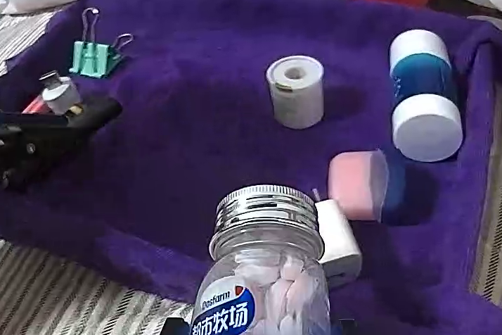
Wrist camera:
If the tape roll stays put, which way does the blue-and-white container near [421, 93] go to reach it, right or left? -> left
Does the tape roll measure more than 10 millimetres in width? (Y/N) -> Y.
